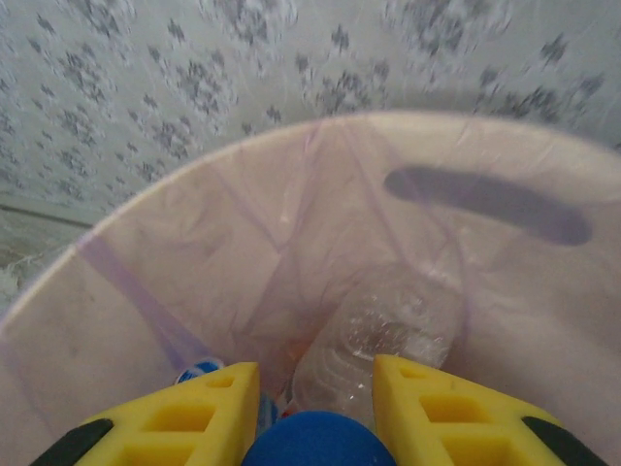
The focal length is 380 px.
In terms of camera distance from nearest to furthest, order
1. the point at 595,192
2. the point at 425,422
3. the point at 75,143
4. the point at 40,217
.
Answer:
the point at 425,422 < the point at 595,192 < the point at 75,143 < the point at 40,217

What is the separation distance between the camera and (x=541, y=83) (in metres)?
0.215

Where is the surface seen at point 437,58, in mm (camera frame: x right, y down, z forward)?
(73, -102, 220)

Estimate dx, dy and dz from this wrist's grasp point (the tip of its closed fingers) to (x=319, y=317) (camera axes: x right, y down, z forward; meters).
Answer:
(0.004, 0.022, 0.167)

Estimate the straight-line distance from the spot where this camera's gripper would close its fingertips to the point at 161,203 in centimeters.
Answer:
9.6

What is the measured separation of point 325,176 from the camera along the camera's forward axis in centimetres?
17.6

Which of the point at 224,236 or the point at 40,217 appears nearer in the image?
the point at 224,236

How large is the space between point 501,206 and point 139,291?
16.0cm

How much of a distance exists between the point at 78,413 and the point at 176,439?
0.114 metres

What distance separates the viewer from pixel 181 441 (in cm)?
5.8

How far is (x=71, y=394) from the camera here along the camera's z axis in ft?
0.457

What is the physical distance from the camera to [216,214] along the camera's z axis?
16.9 centimetres

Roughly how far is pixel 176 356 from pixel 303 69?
0.194 metres

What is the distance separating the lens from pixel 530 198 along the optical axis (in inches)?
6.04

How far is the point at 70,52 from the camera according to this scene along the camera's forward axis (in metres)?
0.304

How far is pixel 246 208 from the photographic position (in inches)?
6.88

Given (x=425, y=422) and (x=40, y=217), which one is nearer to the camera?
(x=425, y=422)

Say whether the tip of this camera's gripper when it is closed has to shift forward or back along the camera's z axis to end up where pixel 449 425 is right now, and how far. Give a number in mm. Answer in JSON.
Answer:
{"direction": "back", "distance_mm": 33}

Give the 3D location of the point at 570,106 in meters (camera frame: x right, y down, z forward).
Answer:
(0.152, -0.075, 0.221)

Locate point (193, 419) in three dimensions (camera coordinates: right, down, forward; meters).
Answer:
(-0.023, 0.035, 0.072)

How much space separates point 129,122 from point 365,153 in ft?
0.931

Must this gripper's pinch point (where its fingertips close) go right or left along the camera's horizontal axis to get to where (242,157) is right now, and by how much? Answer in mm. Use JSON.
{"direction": "left", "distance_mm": 30}

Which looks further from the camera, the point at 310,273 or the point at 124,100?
the point at 124,100

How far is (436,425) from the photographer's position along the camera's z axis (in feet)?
0.198

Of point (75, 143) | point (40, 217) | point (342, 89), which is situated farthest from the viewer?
point (40, 217)

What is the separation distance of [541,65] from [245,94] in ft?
0.640

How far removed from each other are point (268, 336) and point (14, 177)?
526 millimetres
